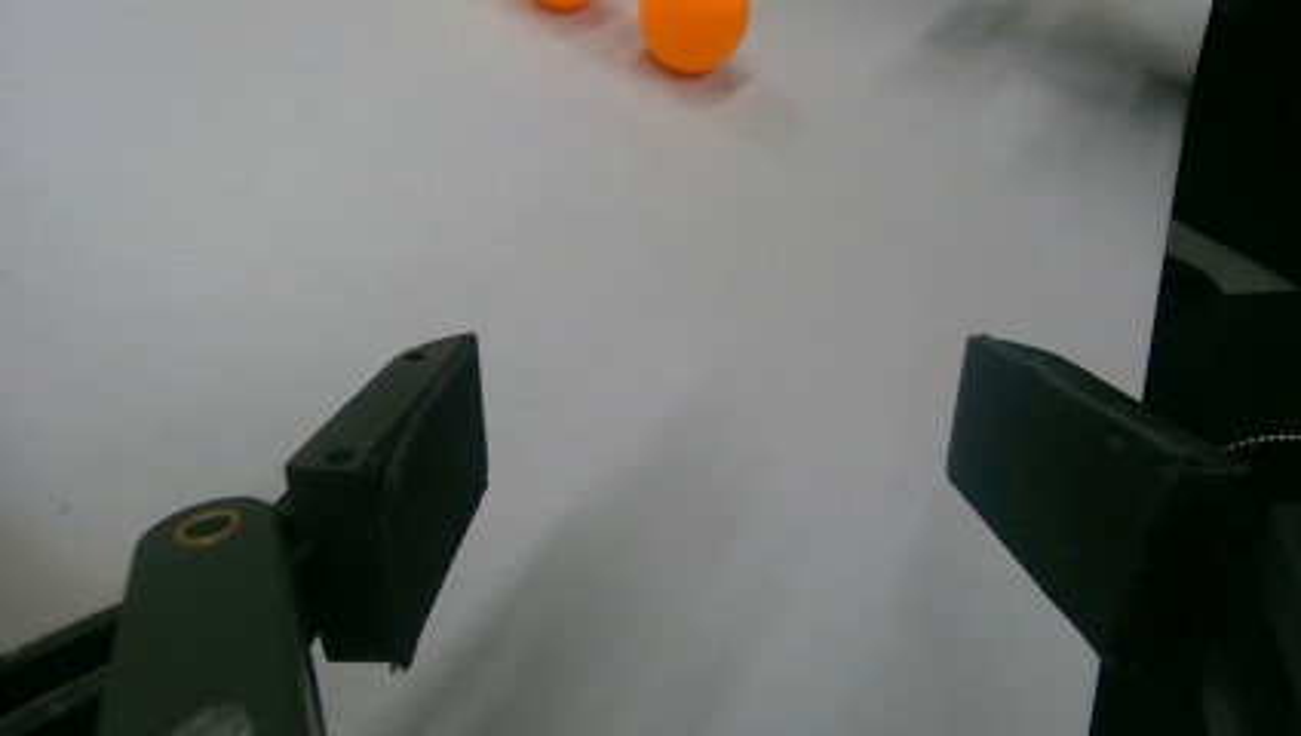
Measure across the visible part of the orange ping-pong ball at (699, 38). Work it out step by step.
Physical span ≈ 3.4 cm
Endpoints: (645, 38), (741, 38)
Apparent span = 741 - 645 = 96 px
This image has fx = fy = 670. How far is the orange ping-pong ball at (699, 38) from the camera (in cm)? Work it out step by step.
Depth = focal length * physical span / apparent span = 670 * 3.4 / 96 = 23.7 cm
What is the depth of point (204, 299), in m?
0.159
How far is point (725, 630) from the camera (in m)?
0.135
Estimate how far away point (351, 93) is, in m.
0.213
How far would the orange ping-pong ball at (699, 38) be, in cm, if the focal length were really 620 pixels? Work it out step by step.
Depth = focal length * physical span / apparent span = 620 * 3.4 / 96 = 22.0 cm
